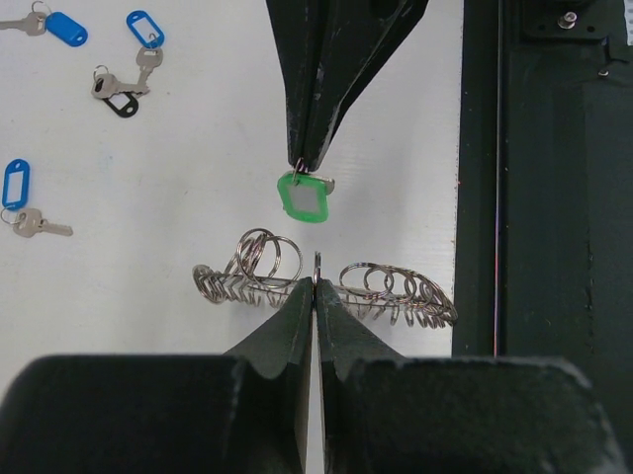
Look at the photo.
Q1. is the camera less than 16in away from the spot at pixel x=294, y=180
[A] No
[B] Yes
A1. [B]

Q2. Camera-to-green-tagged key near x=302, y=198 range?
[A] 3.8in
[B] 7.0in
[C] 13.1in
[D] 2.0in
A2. [B]

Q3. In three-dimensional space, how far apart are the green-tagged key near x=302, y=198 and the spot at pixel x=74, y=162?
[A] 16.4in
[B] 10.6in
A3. [B]

